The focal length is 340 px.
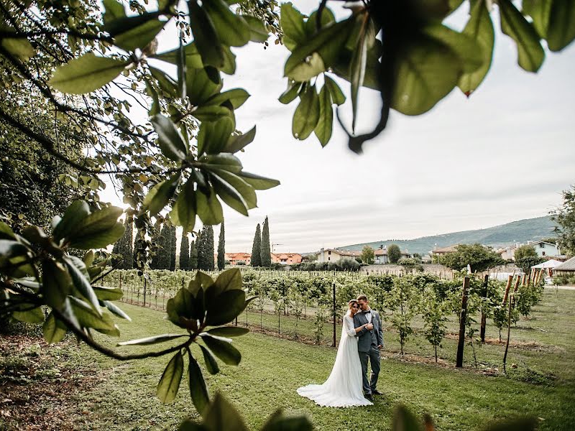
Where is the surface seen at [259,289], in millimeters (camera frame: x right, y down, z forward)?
(-1121, 2917, 13155)

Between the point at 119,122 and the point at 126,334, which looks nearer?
the point at 119,122

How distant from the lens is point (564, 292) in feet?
69.2

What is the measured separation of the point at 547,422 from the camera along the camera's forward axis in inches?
188

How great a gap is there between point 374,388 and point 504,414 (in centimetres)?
190

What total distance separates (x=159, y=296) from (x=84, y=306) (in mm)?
21390

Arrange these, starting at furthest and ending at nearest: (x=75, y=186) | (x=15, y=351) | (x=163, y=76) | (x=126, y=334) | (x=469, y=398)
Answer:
(x=126, y=334), (x=15, y=351), (x=469, y=398), (x=75, y=186), (x=163, y=76)

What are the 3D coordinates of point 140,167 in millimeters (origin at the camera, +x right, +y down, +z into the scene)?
(-964, -317, 2180)

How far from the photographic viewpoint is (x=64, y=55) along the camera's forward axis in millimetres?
1771

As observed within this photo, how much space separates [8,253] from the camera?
0.36m

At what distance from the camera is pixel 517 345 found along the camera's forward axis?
9.05 meters

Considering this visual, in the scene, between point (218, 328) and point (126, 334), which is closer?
point (218, 328)

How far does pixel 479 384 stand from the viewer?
20.3 ft

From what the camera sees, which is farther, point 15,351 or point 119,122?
point 15,351

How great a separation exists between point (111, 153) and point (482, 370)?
7962 mm

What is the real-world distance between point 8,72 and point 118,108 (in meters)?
0.86

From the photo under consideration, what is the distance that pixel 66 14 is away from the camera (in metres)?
1.63

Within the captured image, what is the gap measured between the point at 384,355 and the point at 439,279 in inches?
408

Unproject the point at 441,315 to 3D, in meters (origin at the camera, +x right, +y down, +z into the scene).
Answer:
(3.53, 2.30, 7.81)

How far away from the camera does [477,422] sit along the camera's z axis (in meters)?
4.79

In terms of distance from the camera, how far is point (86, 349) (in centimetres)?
843

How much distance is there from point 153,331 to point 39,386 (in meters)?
4.24

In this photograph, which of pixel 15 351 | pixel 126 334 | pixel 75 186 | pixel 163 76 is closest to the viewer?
pixel 163 76
